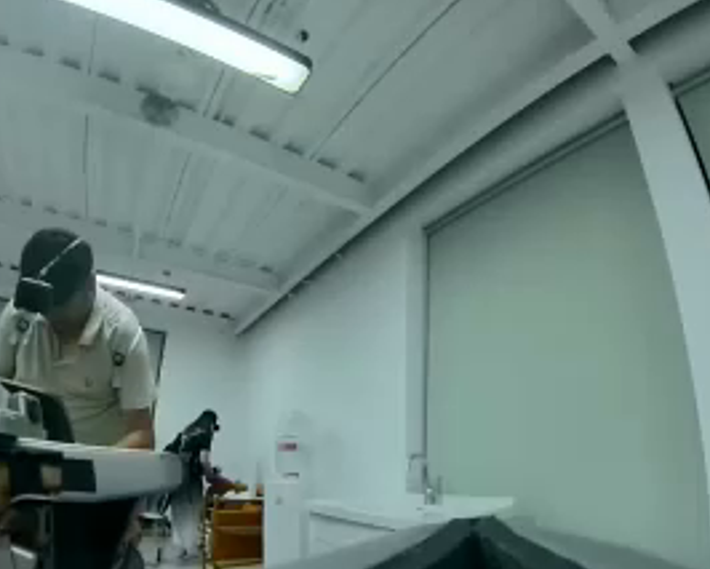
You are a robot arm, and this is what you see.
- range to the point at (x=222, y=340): 6.01 metres.
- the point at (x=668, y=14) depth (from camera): 1.17 metres.
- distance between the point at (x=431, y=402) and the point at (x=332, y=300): 1.48 metres.
